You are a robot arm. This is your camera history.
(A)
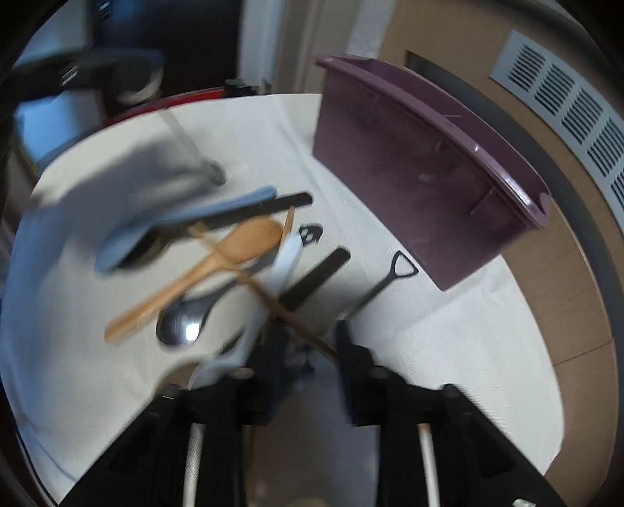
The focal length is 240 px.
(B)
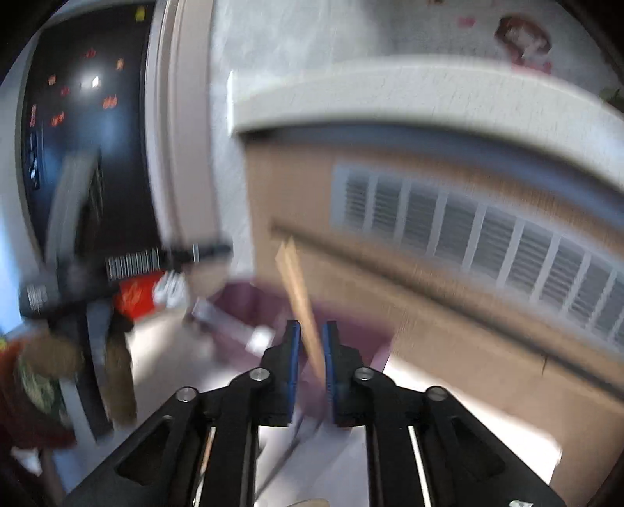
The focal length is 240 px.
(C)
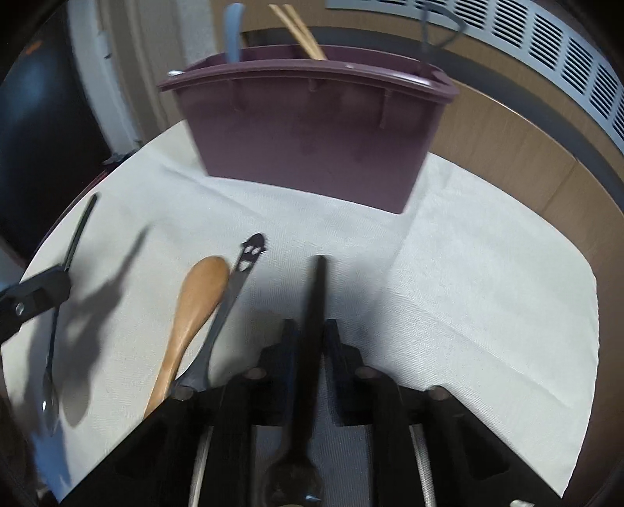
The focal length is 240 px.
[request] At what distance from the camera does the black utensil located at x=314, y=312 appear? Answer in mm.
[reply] 131 millimeters
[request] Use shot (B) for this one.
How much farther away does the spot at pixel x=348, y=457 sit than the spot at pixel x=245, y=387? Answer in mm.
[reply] 114 millimeters
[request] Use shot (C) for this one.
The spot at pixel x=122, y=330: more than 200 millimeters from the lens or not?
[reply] no
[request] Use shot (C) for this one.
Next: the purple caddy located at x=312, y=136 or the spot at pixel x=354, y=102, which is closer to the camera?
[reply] the spot at pixel x=354, y=102
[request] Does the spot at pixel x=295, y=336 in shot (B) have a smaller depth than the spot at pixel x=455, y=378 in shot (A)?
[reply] yes
